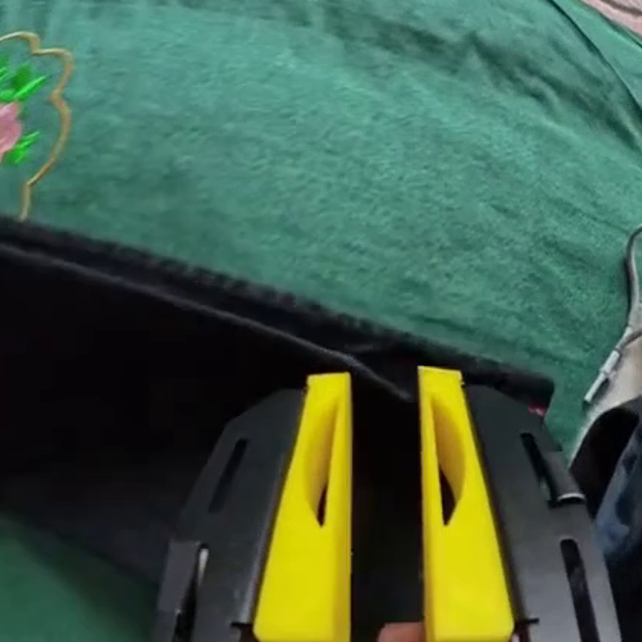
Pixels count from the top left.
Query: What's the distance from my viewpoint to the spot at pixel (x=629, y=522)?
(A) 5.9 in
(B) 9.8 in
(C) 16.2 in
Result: (B)
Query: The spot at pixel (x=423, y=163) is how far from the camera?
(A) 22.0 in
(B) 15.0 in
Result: (B)
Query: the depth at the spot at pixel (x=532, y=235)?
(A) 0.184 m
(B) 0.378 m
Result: (B)
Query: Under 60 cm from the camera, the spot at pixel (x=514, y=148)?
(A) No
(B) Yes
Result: (B)
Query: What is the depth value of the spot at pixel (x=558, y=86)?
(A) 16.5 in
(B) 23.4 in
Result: (A)
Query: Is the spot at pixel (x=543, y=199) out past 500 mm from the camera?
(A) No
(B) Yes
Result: (A)
